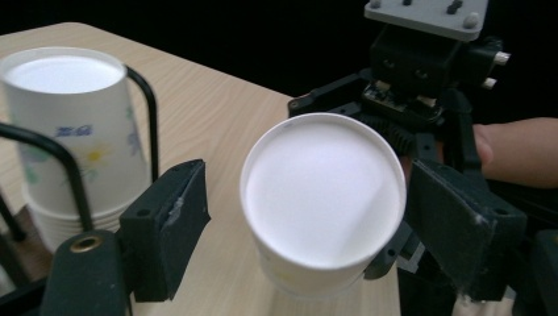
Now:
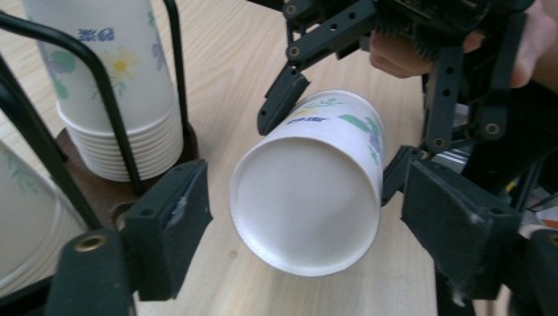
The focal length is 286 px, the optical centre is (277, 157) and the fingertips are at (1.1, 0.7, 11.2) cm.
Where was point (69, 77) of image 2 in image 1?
[40, 166]
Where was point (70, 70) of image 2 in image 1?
[42, 160]
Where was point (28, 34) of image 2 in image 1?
[7, 136]
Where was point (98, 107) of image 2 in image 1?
[65, 193]
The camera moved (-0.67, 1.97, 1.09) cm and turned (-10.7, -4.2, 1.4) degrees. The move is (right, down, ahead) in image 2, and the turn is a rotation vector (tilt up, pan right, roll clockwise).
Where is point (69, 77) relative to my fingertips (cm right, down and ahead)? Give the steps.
Match in image 1: (40, 166)
Lens distortion: small
Without the rotation = (40, 166) rotated by (10.7, 4.2, -1.4) degrees = (71, 119)
Parallax in y = 119 − 77 = 42 px
Pixels from centre = 119 − 157 = -38 px
Depth = (focal length × move down − pixels from centre × move ahead) ÷ parallax = (286 × 1.97 − (-38) × 1.09) ÷ 42 = (563.42 − (-41.42)) ÷ 42 = 604.84 ÷ 42 = 14.4 cm
Right of the camera ≈ -10.7 cm
Down from the camera ≈ -4.1 cm
Offset = (right, down, depth) − fingertips = (-10.7, -4.1, 14.4) − (1.1, 0.7, 11.2) = (-11.8, -4.8, 3.2) cm
If I closed now, would that point be between the fingertips? no
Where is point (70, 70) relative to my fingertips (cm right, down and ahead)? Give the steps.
Match in image 1: (42, 160)
Lens distortion: small
Without the rotation = (42, 160) rotated by (10.7, 4.2, -1.4) degrees = (72, 113)
Parallax in y = 113 − 70 = 43 px
Pixels from centre = 113 − 157 = -44 px
Depth = (focal length × move down − pixels from centre × move ahead) ÷ parallax = (286 × 1.97 − (-44) × 1.09) ÷ 43 = (563.42 − (-47.96)) ÷ 43 = 611.38 ÷ 43 = 14.2 cm
Right of the camera = (x − centre x) × depth ÷ focal length = (70 − 277) × 14.2 ÷ 286 = -10.3 cm
Down from the camera = (y − centre y) × depth ÷ focal length = (70 − 157) × 14.2 ÷ 286 = -4.3 cm
Offset = (right, down, depth) − fingertips = (-10.3, -4.3, 14.2) − (1.1, 0.7, 11.2) = (-11.4, -5.0, 3.0) cm
If I closed now, would that point be between the fingertips? no
